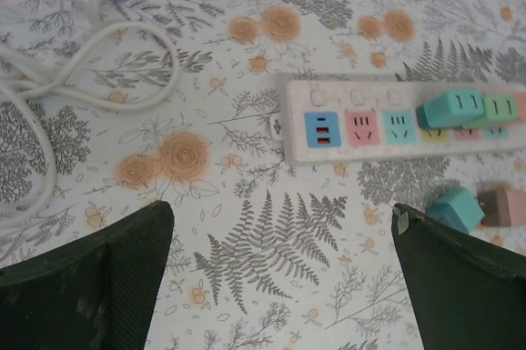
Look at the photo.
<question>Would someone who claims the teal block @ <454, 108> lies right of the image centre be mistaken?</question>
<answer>no</answer>
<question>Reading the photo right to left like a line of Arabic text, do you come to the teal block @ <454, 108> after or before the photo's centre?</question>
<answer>before</answer>
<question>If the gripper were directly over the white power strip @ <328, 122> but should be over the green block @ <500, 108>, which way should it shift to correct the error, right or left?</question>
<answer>right</answer>
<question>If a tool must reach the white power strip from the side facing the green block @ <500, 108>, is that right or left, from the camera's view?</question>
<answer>right</answer>
